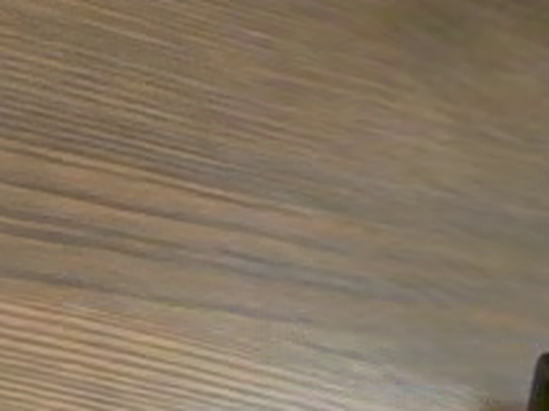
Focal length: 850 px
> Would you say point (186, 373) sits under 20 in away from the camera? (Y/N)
Y
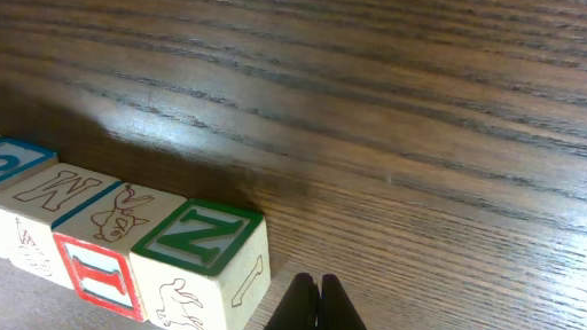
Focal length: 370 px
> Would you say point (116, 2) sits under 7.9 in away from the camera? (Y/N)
Y
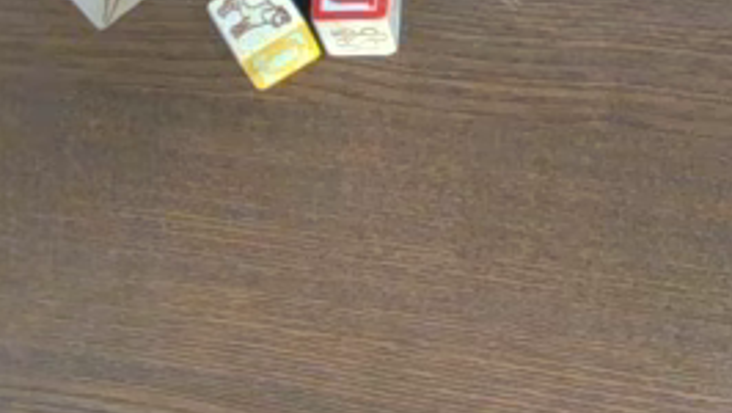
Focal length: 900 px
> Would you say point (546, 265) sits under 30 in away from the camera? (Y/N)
Y
